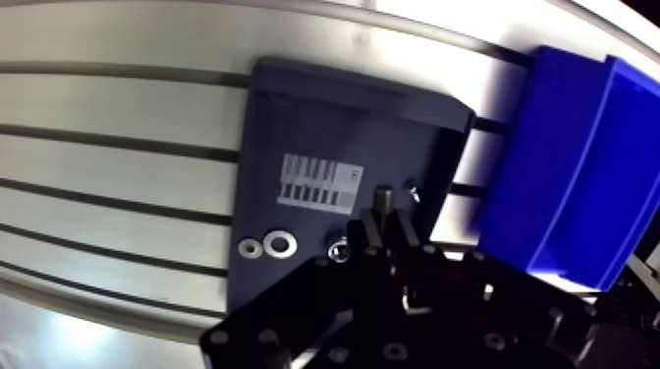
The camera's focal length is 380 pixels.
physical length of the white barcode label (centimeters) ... 5.1
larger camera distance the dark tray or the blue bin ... dark tray
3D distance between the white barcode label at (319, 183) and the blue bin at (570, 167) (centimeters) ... 15.3
